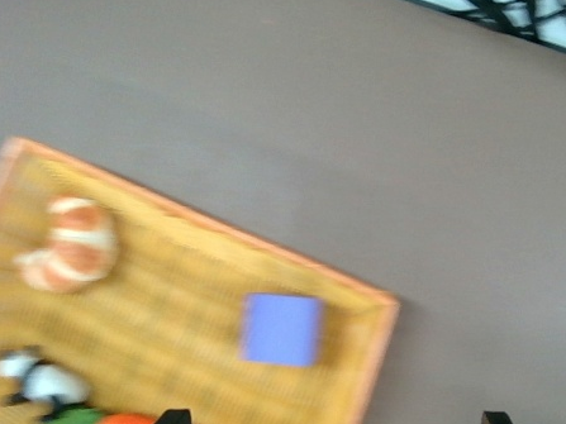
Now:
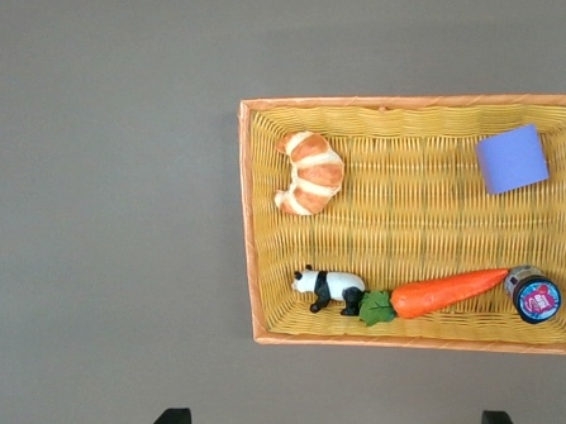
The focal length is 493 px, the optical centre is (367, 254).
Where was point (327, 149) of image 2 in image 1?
[94, 229]
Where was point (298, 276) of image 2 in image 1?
[11, 355]
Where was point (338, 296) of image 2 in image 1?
[41, 399]
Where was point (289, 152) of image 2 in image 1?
[57, 214]
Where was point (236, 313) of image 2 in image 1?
out of view
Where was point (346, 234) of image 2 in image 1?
[92, 329]
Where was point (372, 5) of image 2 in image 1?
[226, 101]
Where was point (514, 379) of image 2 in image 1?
out of view
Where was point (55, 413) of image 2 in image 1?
out of view
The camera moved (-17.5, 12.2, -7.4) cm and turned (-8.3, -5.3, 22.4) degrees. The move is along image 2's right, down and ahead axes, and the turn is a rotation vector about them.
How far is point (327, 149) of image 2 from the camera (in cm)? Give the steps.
Same point in image 1: (94, 229)
Lens distortion: small
Without the rotation = (94, 229) rotated by (8.3, 5.3, -22.4) degrees = (146, 255)
Shift in x = 146 - 327 = -181 px
Pixels from centre = 146 - 367 = -221 px
Depth = (focal length * move right - pixels from centre * move ahead) / shift = (493 * (-17.5) - (-221) * (-7.4)) / (-181) = (-8627.5 - 1635.4) / (-181) = -10262.9 / (-181) = 56.7 cm
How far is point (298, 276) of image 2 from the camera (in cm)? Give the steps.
Same point in image 1: (11, 355)
Lens distortion: small
Without the rotation = (11, 355) rotated by (8.3, 5.3, -22.4) degrees = (131, 388)
Shift in x = 131 - 298 = -167 px
Pixels from centre = 131 - 367 = -236 px
Depth = (focal length * move right - pixels from centre * move ahead) / shift = (493 * (-17.5) - (-236) * (-7.4)) / (-167) = (-8627.5 - 1746.4) / (-167) = -10373.9 / (-167) = 62.1 cm
